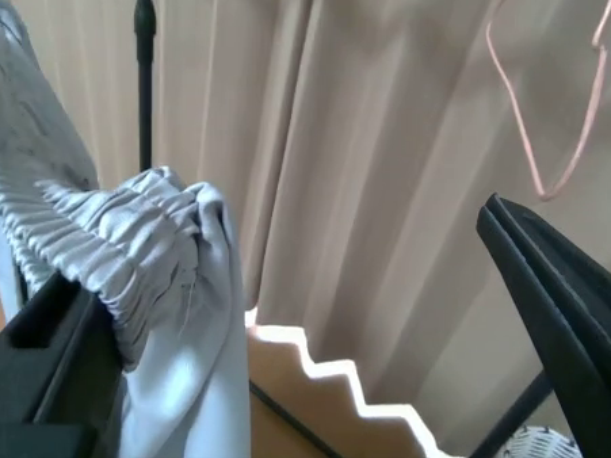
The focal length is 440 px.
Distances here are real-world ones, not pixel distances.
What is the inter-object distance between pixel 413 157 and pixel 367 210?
14.0 cm

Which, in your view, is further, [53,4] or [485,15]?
[53,4]

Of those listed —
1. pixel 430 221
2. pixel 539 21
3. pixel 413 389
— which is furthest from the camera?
pixel 413 389

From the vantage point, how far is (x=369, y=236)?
0.873m

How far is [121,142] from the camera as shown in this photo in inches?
45.27

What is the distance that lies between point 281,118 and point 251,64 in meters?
0.116

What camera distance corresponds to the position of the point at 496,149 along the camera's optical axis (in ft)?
2.275

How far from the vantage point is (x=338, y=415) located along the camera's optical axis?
3.323 feet

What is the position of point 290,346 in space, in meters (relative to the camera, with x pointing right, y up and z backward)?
(-0.040, -0.304, -1.139)

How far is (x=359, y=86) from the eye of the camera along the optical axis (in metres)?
0.772

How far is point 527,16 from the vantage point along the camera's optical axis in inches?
23.52

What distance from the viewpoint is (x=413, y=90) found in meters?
0.699

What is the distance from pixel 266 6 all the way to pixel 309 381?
82.2cm

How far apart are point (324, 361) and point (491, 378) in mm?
392

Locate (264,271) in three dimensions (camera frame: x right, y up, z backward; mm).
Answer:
(-101, -106, -1082)

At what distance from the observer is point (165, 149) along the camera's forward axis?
106.3 centimetres

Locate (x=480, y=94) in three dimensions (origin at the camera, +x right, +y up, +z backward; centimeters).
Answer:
(26.3, 20.3, -67.4)

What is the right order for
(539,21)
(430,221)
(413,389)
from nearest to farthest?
(539,21) < (430,221) < (413,389)

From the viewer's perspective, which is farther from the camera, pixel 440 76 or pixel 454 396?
pixel 454 396

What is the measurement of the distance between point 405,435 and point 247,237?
586mm

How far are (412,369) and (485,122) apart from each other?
0.582 metres

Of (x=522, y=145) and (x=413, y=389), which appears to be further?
(x=413, y=389)

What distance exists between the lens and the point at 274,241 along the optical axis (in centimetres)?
101.3
